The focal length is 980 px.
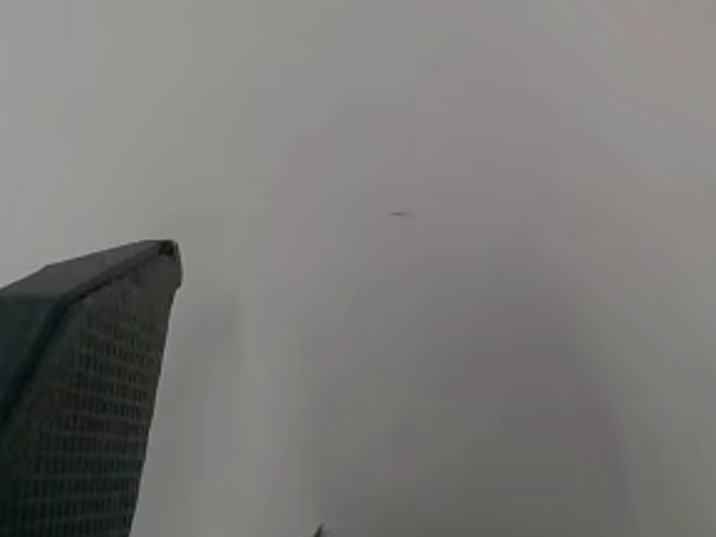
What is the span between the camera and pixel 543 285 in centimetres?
13.3

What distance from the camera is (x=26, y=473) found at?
0.069 metres

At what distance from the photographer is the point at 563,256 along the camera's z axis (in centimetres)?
13.6

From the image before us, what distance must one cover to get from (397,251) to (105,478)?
61mm

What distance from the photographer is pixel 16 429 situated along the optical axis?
6.8 centimetres

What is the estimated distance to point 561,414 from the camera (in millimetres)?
121

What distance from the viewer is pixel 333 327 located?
0.127 m

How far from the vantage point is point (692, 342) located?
12.8cm

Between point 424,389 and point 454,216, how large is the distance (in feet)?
0.095

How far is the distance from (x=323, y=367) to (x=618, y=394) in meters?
0.037

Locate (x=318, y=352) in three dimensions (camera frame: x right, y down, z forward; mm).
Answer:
(-5, 10, 125)

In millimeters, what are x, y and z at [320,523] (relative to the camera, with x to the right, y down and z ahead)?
(-4, 28, 112)

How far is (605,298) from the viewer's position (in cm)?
13.2

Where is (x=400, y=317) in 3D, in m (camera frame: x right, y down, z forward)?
(0.006, 0.006, 0.129)

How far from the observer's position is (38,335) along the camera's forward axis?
7.4cm
